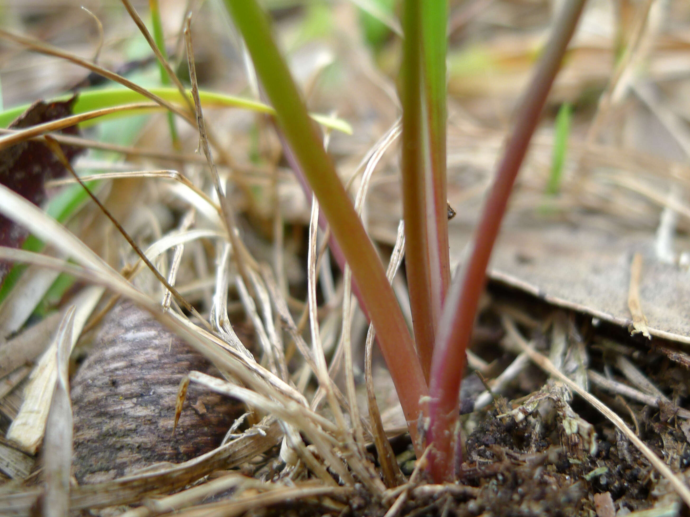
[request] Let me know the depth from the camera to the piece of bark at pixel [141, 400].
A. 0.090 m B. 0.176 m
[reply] A
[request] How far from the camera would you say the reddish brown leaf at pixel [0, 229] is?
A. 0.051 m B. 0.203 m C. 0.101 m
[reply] C
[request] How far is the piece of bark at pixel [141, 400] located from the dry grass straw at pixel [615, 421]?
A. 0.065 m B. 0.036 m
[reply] A
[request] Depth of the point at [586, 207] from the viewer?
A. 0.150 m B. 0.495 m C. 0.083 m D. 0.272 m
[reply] A
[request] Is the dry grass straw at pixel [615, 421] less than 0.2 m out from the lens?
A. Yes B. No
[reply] A
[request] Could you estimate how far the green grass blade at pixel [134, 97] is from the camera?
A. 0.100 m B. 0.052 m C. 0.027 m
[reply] A
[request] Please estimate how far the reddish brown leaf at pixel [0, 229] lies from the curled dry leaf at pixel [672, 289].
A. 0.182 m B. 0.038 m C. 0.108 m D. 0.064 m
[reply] C
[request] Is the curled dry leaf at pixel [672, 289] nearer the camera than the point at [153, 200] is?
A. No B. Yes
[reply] B
